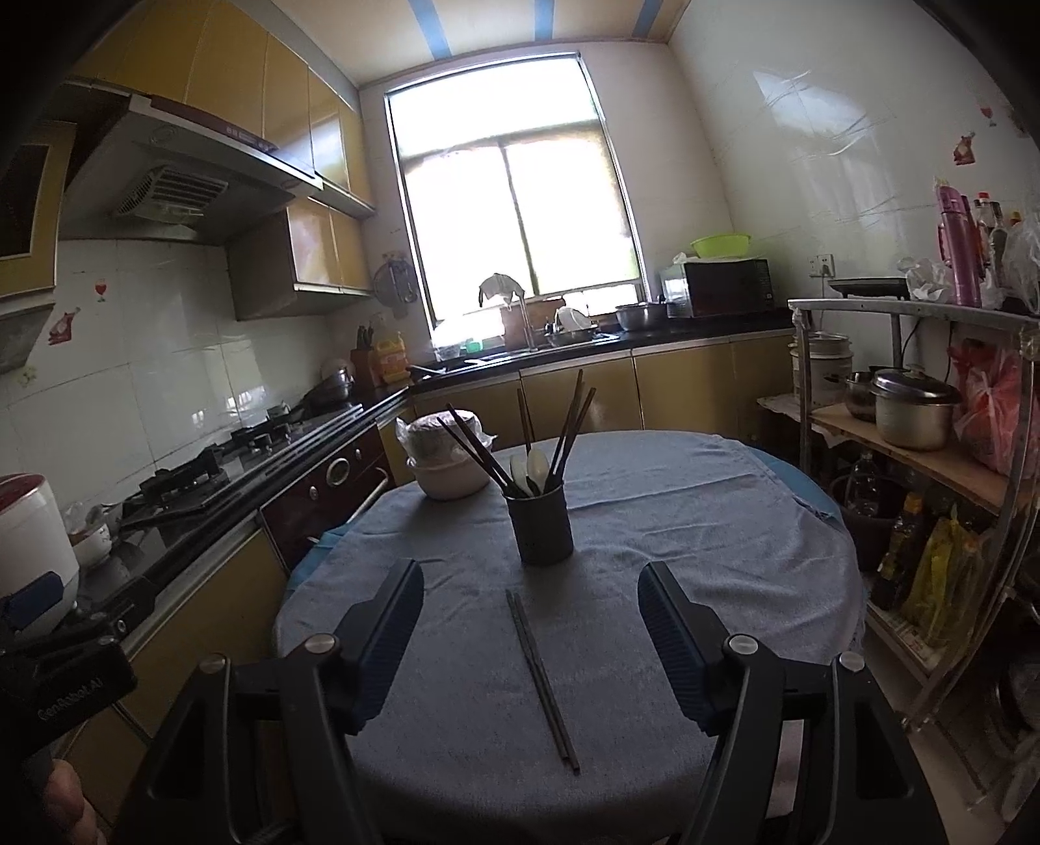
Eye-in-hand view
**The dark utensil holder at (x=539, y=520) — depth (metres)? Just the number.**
0.483

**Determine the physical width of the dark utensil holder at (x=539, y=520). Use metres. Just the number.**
0.073

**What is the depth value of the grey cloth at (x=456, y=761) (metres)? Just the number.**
0.253

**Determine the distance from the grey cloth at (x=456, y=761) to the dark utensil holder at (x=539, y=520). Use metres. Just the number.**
0.295

